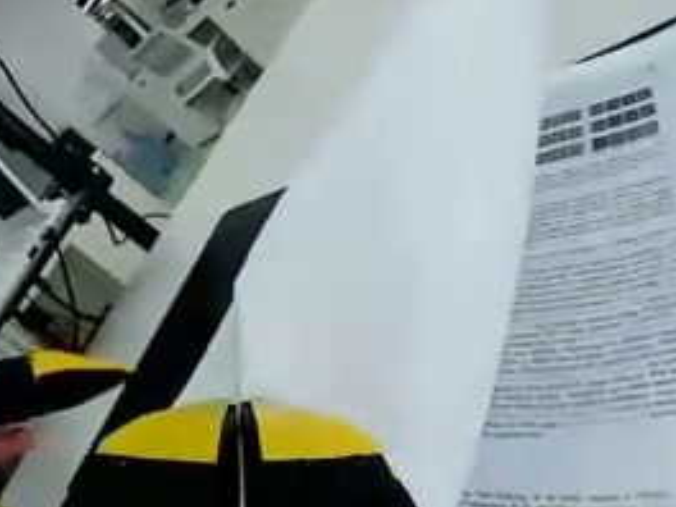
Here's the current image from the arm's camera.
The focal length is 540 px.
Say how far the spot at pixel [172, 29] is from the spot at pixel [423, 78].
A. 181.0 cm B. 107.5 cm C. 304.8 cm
C.
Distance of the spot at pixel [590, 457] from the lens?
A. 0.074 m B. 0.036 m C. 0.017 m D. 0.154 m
D.
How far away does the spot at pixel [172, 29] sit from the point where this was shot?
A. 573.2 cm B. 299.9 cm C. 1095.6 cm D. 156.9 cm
B.
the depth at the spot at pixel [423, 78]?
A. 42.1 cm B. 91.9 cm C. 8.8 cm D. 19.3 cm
A.
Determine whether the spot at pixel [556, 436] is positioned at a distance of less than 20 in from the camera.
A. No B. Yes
B.
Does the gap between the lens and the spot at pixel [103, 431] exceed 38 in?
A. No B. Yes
A.
